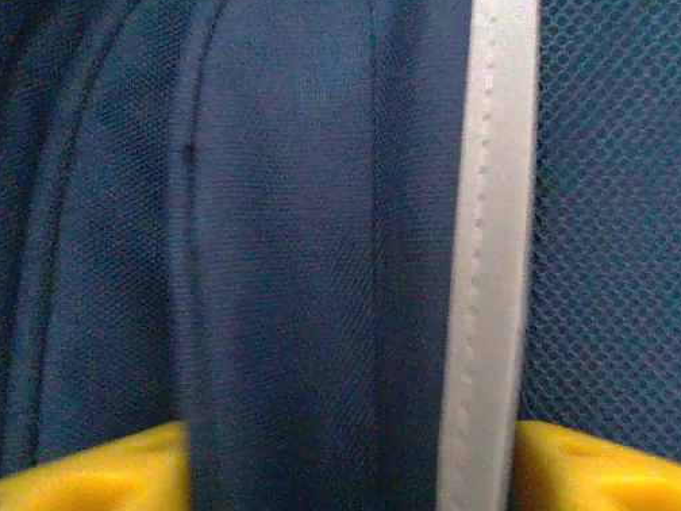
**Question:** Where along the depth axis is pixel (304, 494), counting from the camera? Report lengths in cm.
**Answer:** Close to 8.1cm.

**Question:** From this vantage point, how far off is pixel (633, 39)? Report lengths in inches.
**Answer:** 3.2in.

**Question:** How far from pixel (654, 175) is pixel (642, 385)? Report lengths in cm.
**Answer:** I'd say 3.5cm.

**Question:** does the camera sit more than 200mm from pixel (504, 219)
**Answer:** no

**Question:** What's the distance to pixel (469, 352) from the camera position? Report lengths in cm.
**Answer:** I'd estimate 6.9cm.

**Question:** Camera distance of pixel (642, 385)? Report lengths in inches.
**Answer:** Maybe 3.3in.

